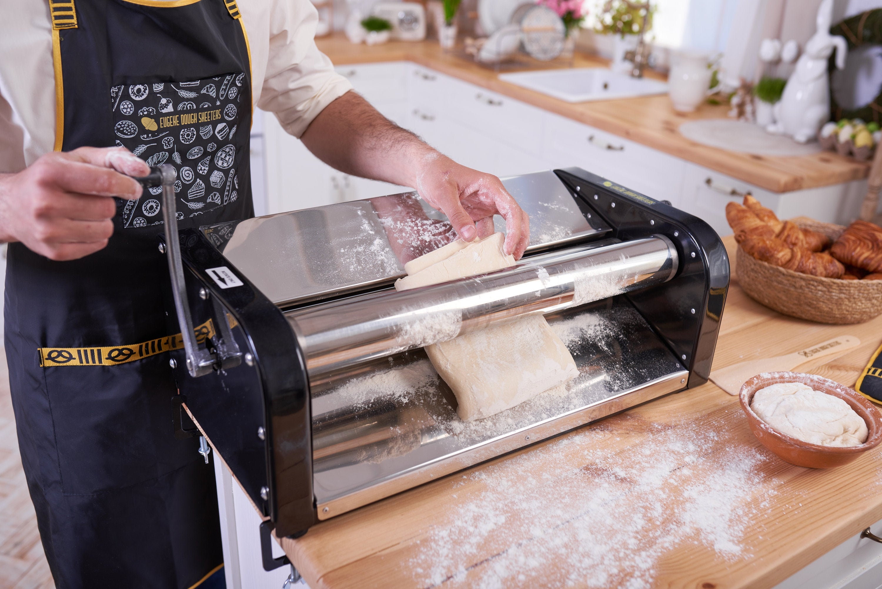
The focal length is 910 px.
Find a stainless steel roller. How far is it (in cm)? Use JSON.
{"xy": [474, 301], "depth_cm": 96.3}
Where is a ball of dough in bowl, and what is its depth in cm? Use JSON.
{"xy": [809, 415], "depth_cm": 101.7}
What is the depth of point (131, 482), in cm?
117.6
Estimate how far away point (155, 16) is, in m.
1.079
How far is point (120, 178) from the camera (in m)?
0.831
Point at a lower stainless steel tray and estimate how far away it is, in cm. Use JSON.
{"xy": [429, 431], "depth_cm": 97.9}
